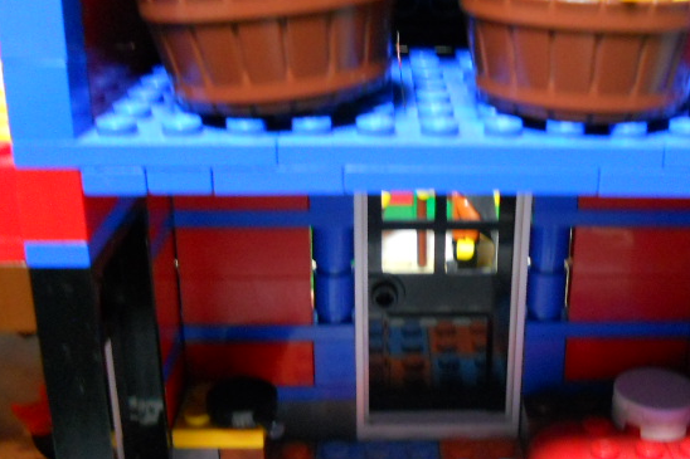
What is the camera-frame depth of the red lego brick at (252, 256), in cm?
18.1
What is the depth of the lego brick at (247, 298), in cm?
18.6
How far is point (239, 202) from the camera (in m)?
0.17
